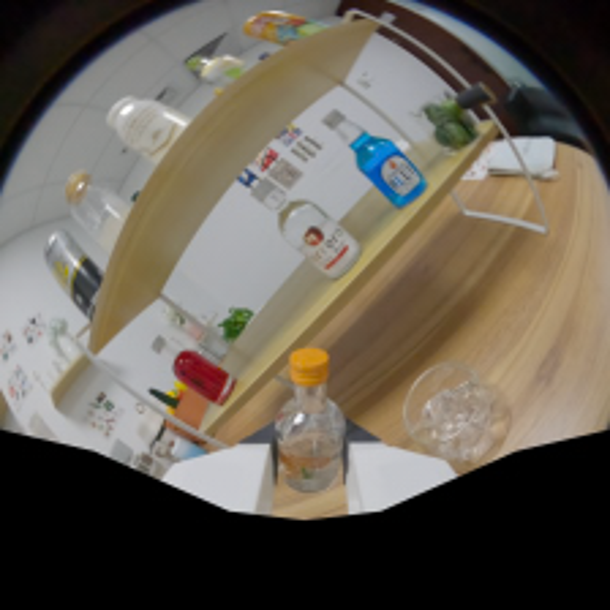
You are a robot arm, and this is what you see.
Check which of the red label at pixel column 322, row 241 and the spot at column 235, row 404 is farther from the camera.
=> spot at column 235, row 404
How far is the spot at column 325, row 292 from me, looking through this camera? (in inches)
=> 7.7
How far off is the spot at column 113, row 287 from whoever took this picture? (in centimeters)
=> 16.6
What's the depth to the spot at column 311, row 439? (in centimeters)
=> 9.2
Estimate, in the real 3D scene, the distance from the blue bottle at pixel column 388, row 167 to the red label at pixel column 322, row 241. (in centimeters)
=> 7.9
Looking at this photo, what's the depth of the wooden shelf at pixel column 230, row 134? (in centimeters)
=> 16.8
